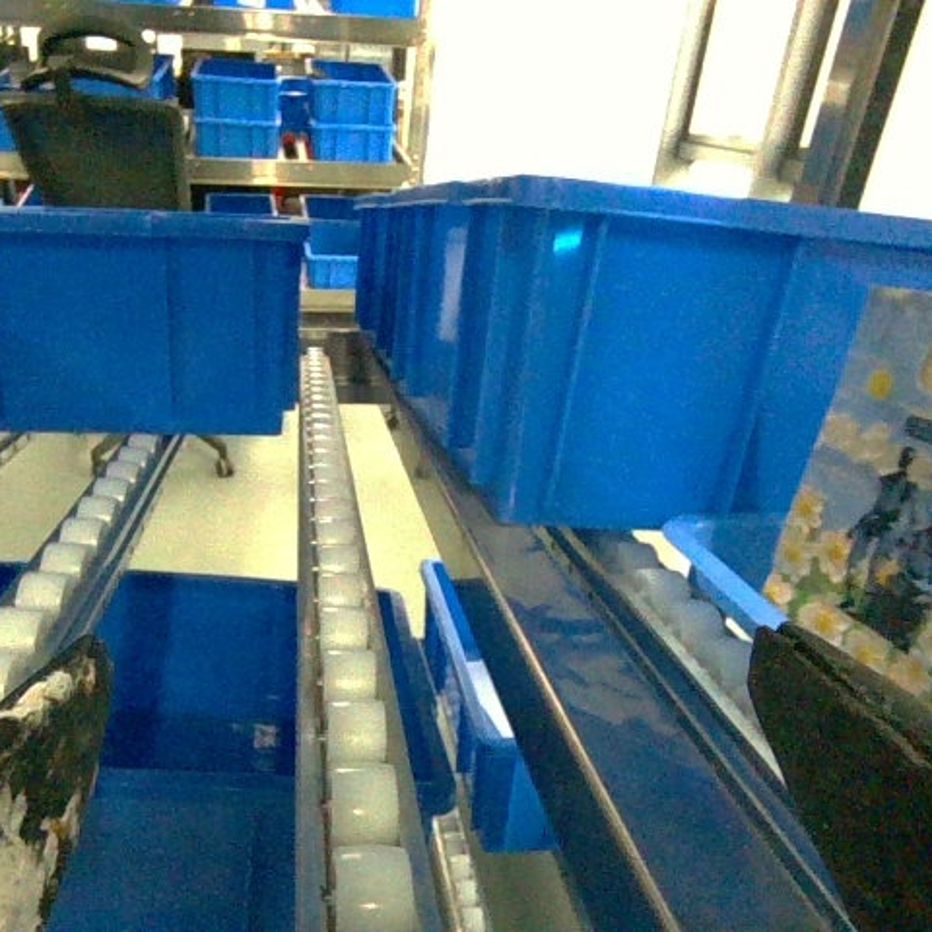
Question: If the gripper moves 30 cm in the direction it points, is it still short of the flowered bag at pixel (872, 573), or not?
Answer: No.

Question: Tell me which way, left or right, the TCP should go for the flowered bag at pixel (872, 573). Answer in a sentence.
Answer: The side of the gripper that the flowered bag at pixel (872, 573) is on is the right.

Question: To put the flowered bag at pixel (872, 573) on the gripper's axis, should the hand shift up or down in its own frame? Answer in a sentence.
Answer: In the gripper frame, pointing straight at the flowered bag at pixel (872, 573) requires the gripper to move down.

